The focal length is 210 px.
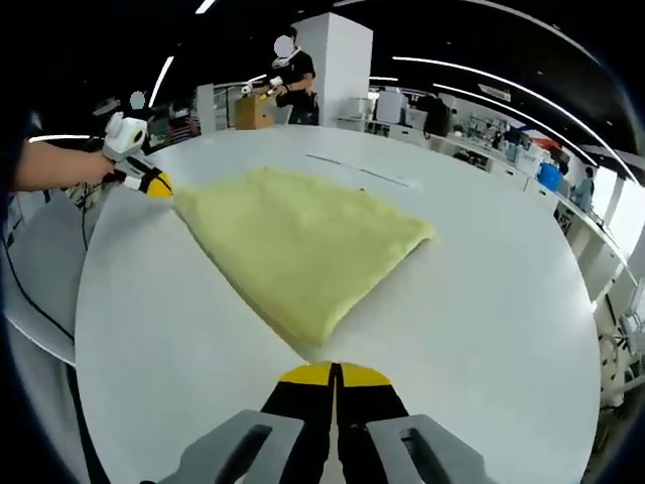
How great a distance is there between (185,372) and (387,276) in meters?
0.181

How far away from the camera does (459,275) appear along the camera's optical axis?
19.2 cm

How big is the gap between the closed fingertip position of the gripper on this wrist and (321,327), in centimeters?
2.0

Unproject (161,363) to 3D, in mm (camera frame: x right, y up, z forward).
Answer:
(-121, -76, 104)

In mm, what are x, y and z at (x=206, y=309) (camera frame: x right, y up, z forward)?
(-99, -40, 147)

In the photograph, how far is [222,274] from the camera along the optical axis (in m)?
0.178

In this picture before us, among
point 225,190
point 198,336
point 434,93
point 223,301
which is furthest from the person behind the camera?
point 434,93

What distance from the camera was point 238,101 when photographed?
1046 mm

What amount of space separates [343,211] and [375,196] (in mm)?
102

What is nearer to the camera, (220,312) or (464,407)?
(464,407)

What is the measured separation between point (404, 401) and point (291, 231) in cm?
18.3

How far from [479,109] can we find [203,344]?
6560 millimetres

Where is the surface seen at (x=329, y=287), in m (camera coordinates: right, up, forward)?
(0.000, -0.021, 0.156)

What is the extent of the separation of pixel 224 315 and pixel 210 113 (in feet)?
21.381

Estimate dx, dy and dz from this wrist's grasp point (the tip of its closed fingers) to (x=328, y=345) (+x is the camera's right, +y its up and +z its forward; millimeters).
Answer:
(-12, -2, 5)

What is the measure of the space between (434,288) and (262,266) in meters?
0.157

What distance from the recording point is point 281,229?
0.725 feet

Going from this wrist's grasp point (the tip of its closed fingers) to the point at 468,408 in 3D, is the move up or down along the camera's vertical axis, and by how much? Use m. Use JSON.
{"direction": "down", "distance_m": 0.044}

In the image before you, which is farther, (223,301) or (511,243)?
(511,243)

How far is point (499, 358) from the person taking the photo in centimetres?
11.7

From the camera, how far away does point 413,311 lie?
0.523 feet

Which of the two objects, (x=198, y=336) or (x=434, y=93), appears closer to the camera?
(x=198, y=336)

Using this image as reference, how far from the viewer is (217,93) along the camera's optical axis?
3877 mm

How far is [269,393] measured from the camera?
10.5cm

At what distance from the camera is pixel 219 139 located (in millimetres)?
875

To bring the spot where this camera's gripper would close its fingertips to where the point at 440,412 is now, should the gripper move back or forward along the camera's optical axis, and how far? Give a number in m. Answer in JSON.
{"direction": "back", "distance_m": 0.033}

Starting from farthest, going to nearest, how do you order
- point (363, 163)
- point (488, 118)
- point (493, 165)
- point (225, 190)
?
1. point (488, 118)
2. point (493, 165)
3. point (363, 163)
4. point (225, 190)
